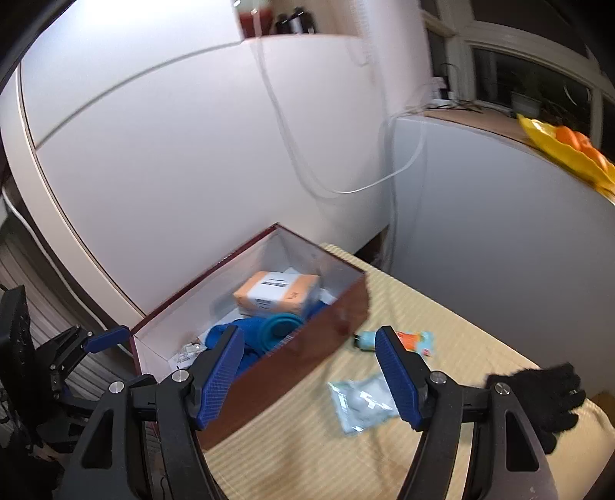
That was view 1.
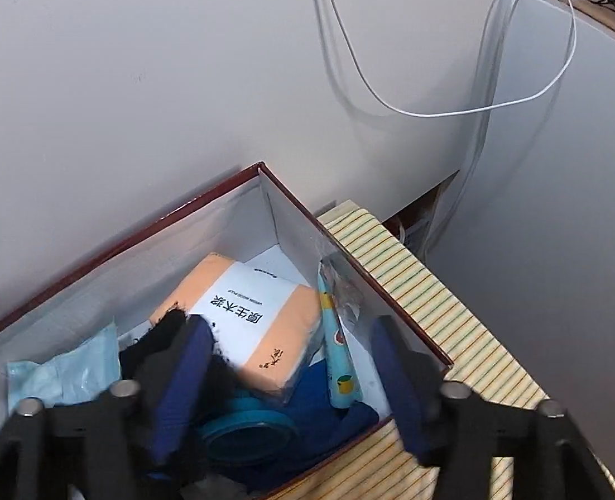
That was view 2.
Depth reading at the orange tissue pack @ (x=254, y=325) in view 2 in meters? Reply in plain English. Looking through the camera, the orange tissue pack @ (x=254, y=325) in view 2 is about 0.216 m away.
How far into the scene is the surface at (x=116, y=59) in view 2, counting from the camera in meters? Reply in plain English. The photo places the surface at (x=116, y=59) in view 2 at a depth of 0.144 m.
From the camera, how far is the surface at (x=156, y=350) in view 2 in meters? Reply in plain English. The range from the camera to the surface at (x=156, y=350) in view 2 is 0.199 m.
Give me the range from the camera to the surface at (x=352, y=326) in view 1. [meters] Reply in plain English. In camera coordinates, the surface at (x=352, y=326) in view 1 has a depth of 0.304 m.
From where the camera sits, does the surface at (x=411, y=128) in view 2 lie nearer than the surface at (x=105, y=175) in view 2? No
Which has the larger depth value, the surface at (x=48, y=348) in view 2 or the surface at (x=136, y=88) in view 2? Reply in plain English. For the surface at (x=48, y=348) in view 2 versus the surface at (x=136, y=88) in view 2, the deeper object is the surface at (x=48, y=348) in view 2.
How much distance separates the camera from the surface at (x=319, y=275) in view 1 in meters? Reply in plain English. The depth at the surface at (x=319, y=275) in view 1 is 0.372 m.
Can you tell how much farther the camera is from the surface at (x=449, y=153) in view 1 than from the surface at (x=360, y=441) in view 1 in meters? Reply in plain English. Depth-wise, the surface at (x=449, y=153) in view 1 exceeds the surface at (x=360, y=441) in view 1 by 0.185 m.
